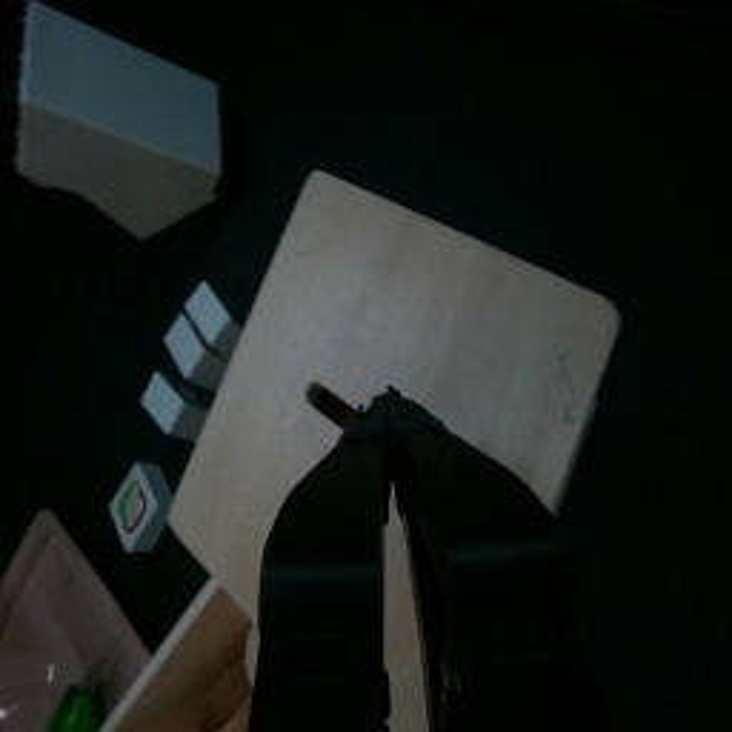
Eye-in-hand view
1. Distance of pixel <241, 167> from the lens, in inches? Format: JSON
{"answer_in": 16.3}
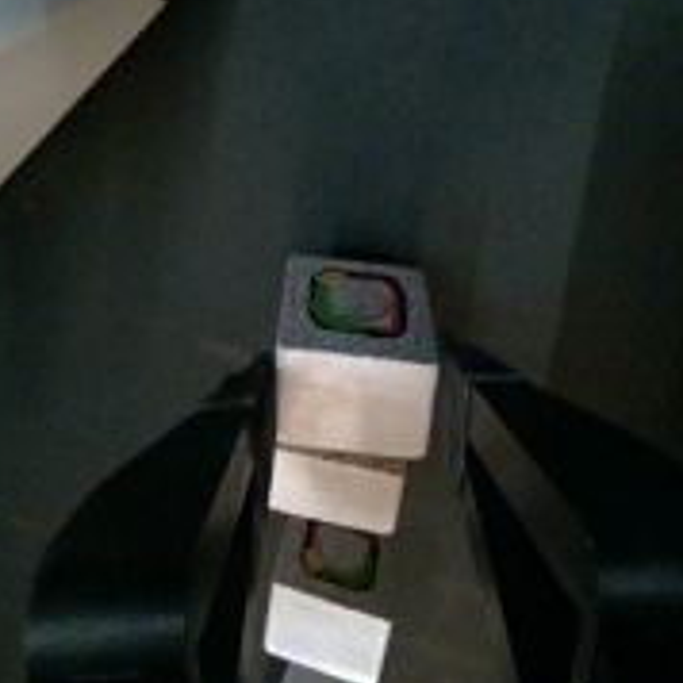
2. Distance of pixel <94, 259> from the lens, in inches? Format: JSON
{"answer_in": 8.6}
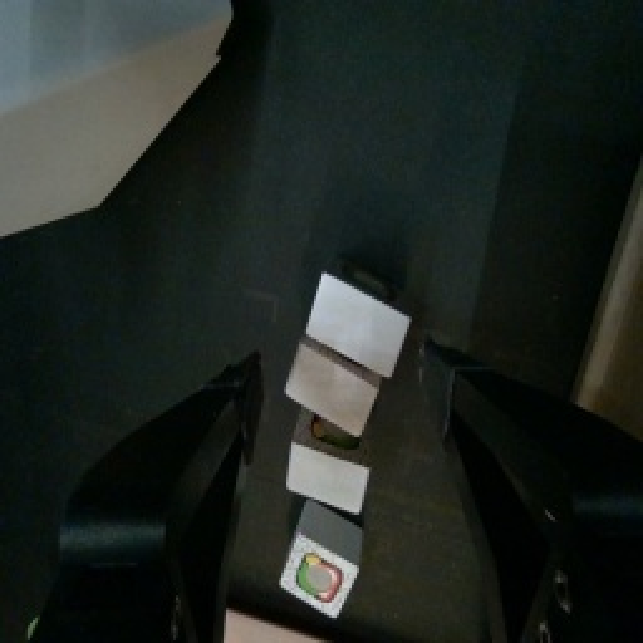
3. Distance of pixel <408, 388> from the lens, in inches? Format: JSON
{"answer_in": 8.5}
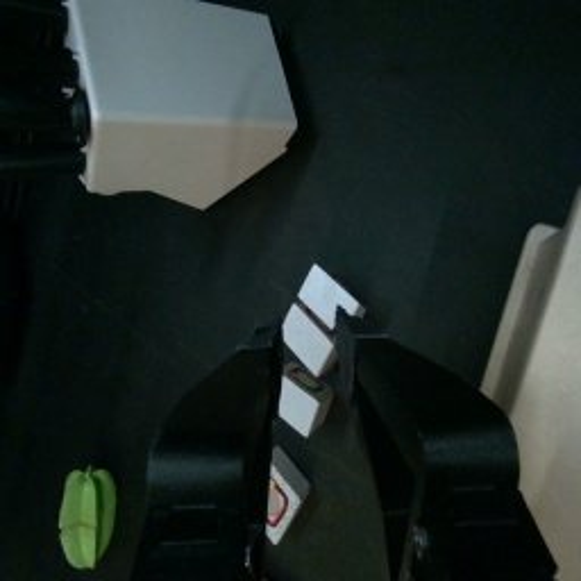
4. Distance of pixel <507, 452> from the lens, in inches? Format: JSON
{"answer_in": 2.8}
